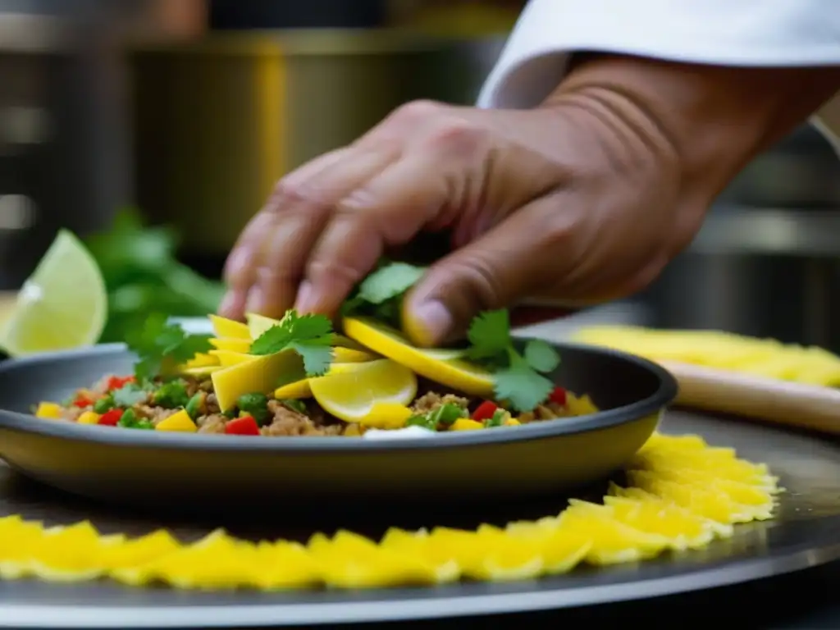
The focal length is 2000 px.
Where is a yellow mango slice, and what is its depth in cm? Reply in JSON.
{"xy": [256, 376], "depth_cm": 72.7}
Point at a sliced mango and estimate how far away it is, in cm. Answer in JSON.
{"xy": [421, 358], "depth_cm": 74.1}
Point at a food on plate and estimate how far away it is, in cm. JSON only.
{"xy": [324, 376], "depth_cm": 72.3}
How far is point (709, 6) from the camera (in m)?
0.868
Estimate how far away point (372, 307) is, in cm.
78.6
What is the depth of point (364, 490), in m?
0.660
